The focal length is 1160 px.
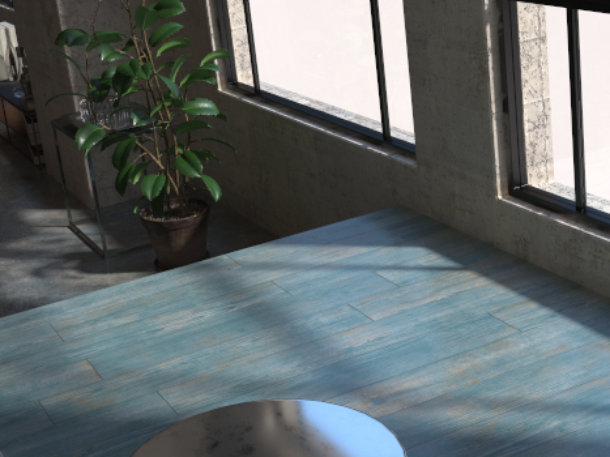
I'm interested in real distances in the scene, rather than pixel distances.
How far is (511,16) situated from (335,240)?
983mm

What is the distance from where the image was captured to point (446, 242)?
3.87 m

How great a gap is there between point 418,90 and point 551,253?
0.78 meters

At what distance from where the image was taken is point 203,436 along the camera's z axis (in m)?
1.87

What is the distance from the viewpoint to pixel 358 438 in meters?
1.82

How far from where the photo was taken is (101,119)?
17.3 feet

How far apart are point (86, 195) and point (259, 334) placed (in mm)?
2998

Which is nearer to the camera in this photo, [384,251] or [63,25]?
[384,251]

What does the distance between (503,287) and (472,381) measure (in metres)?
0.58

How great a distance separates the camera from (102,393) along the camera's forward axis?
3.10m

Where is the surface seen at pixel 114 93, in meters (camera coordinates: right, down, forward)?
(-0.91, -0.64, 5.43)

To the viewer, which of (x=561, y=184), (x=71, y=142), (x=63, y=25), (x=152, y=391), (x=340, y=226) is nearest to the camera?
(x=152, y=391)

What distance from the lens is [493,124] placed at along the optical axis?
11.9ft

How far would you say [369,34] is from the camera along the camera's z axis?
4300 millimetres

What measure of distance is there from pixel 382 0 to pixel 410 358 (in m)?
1.56

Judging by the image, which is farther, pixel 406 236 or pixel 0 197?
pixel 0 197

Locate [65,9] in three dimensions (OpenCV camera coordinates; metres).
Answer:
(-1.21, -1.10, 5.74)

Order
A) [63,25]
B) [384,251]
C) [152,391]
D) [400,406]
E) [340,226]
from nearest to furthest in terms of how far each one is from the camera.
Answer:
[400,406] < [152,391] < [384,251] < [340,226] < [63,25]

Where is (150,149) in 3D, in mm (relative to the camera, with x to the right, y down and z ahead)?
(-826, -423, 6153)

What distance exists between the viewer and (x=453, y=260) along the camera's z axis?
3.71 m

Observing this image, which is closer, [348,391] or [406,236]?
[348,391]

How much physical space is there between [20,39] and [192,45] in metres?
3.94

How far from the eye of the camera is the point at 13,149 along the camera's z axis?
7481 millimetres
